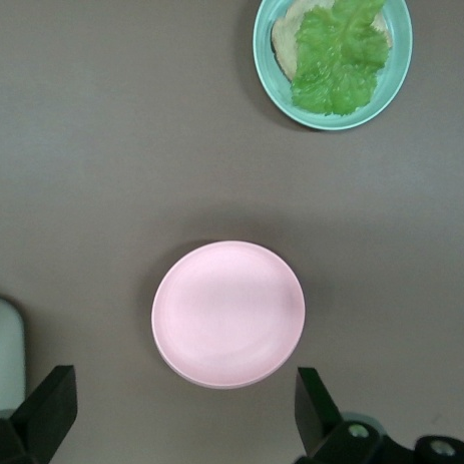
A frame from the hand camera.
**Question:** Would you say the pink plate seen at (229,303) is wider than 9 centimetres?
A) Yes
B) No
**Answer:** A)

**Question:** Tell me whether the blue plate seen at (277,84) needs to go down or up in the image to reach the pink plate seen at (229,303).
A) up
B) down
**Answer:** B)

